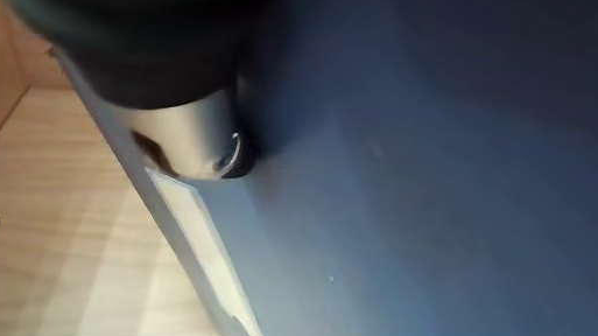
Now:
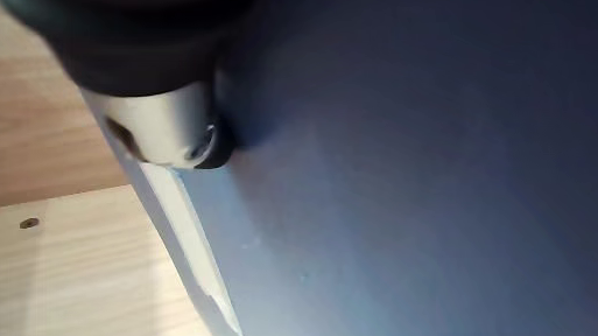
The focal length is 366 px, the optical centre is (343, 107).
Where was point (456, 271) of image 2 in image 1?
out of view
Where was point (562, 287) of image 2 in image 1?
out of view
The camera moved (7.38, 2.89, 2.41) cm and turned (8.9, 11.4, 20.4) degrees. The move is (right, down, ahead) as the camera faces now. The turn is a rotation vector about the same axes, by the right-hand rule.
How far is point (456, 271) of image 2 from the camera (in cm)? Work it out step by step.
Match in image 1: out of view, so can't triangulate
Depth by eye ~ 7.9 cm
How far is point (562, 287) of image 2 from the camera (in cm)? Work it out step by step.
Match in image 1: out of view, so can't triangulate
Depth by eye ~ 7.1 cm
